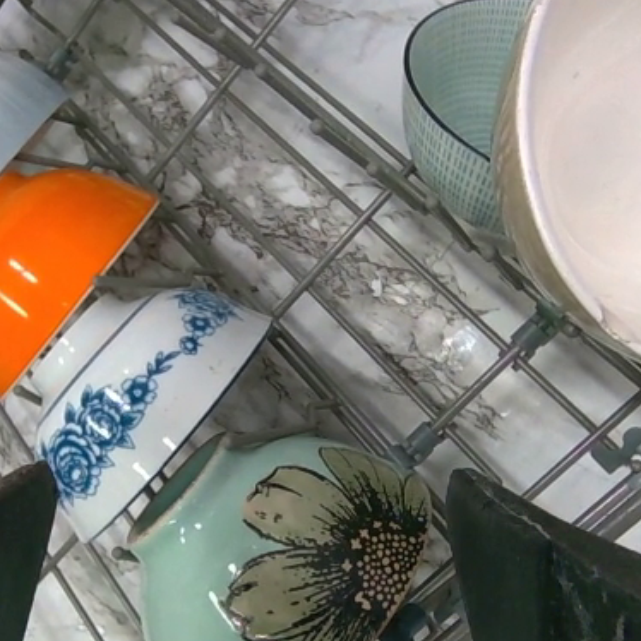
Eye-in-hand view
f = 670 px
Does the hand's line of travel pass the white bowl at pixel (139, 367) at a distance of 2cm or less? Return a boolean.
false
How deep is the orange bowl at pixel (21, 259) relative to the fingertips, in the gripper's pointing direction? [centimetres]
About 13.0cm, forward only.
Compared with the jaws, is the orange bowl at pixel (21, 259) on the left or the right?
Left.
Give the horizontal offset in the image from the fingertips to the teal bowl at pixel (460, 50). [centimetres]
That's 7.8cm right.
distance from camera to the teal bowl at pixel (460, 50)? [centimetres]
Roughly 25.3cm.
